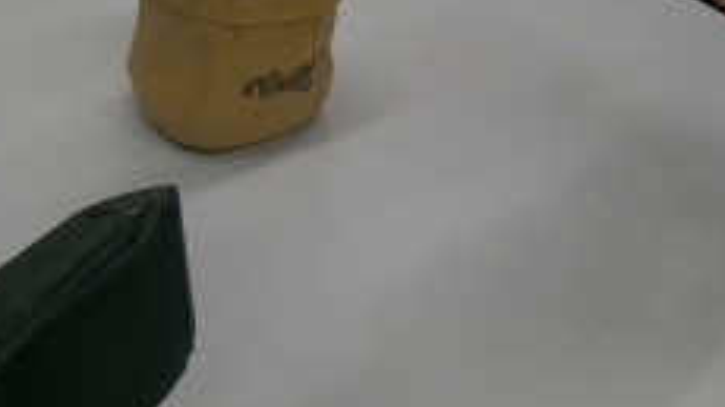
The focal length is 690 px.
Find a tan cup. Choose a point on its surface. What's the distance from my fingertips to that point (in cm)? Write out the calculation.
Where the fingertips would meet: at (506, 212), depth: about 11.4 cm
Tan cup: at (231, 52), depth: about 25.5 cm
Ahead = object depth - fingertip depth = 25.5 - 11.4 = 14.1 cm
Right of the fingertips: about -9.0 cm
Down from the fingertips: about -5.1 cm
Total distance = sqrt(ahead^2 + right^2 + down^2) = sqrt(14.1^2 + (-9.0)^2 + (-5.1)^2) = 17.5 cm
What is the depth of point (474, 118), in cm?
35.1
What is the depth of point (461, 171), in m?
0.314
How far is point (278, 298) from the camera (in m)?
0.234
